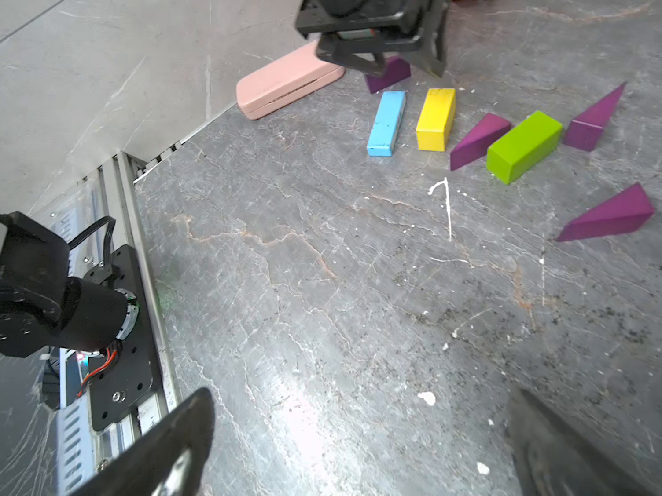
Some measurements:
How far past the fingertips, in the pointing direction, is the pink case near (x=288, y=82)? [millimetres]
400 mm
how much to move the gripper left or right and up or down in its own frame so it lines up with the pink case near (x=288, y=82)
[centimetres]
11.5 cm to the left, then 7.8 cm up
